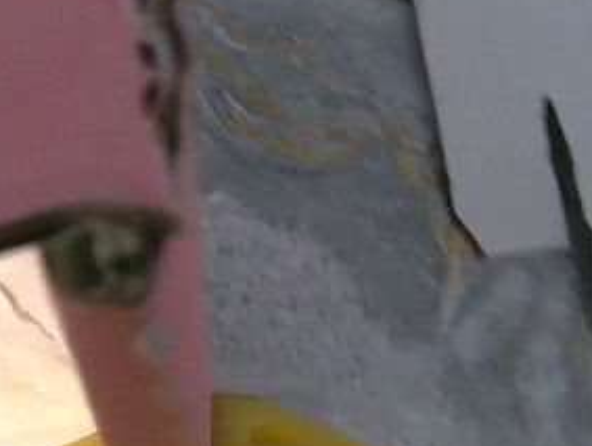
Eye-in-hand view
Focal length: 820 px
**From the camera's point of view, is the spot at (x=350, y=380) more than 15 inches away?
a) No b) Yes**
a)

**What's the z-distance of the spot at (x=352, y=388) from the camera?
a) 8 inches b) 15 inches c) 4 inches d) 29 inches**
a)

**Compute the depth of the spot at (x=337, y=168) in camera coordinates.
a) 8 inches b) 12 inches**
a)

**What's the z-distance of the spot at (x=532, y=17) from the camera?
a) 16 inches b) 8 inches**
b)

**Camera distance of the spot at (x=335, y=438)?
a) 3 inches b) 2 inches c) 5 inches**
a)

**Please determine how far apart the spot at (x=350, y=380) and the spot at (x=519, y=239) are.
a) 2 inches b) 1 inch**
a)

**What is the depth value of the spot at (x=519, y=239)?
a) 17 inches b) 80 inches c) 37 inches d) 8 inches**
d)

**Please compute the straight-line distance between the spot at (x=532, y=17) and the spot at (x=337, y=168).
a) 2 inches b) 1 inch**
a)

